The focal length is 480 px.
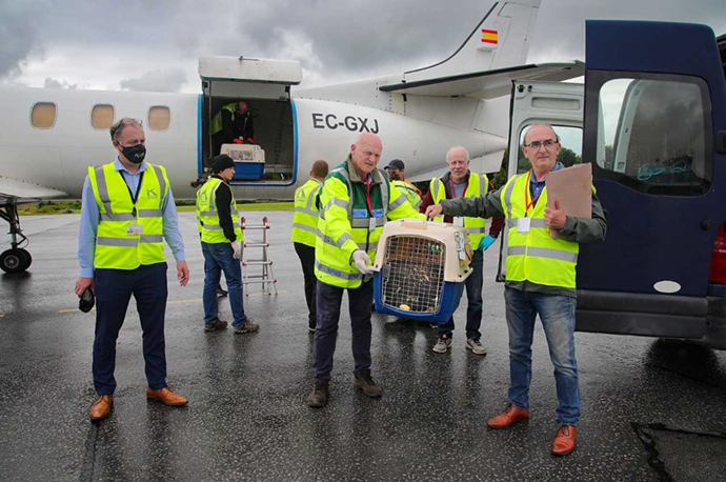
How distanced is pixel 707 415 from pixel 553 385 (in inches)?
41.3

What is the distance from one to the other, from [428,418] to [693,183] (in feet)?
8.56

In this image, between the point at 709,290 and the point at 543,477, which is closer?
the point at 543,477

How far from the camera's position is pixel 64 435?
10.3 ft

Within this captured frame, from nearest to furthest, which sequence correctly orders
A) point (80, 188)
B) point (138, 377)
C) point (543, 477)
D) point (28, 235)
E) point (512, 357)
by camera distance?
1. point (543, 477)
2. point (512, 357)
3. point (138, 377)
4. point (80, 188)
5. point (28, 235)

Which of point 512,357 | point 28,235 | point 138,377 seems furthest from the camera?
point 28,235

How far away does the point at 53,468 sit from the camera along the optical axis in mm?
2732

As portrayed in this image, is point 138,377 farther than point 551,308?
Yes

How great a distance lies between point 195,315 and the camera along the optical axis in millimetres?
6238

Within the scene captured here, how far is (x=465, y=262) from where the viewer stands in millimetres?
3400

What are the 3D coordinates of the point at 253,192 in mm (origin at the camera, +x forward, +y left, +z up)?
(9219, 2102, 935)

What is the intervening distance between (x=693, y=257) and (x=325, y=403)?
116 inches

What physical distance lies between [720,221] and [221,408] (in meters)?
3.91

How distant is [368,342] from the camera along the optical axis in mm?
3885

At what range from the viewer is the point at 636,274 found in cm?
368

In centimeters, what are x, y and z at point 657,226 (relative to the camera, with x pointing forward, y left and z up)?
(362, -221, 11)

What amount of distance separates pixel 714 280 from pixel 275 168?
27.6 ft

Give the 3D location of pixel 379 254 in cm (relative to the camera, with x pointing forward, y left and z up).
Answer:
(338, -11, -9)

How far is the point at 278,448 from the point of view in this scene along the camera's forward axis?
2.99 m

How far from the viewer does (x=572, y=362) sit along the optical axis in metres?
3.03

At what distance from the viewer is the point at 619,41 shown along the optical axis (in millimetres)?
3605

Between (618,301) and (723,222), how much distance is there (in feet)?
3.05
